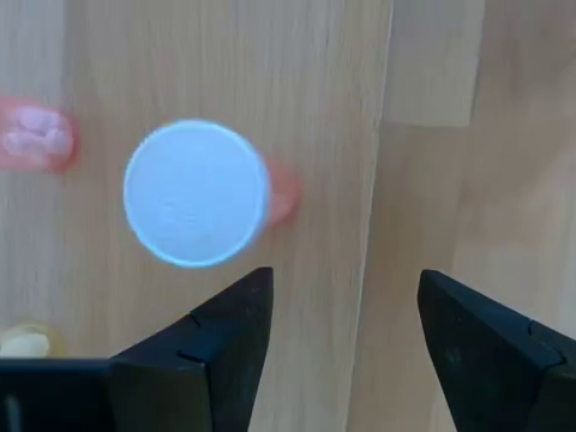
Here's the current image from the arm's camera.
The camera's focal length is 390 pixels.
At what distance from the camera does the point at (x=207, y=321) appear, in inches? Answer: ~2.9 in
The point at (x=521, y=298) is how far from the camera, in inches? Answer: ~7.2 in
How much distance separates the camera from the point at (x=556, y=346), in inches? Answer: ~2.4 in
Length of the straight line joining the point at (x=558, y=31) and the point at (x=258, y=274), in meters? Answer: ~0.189 m
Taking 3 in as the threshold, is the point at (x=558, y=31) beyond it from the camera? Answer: yes
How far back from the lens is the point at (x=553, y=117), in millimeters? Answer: ~180 mm
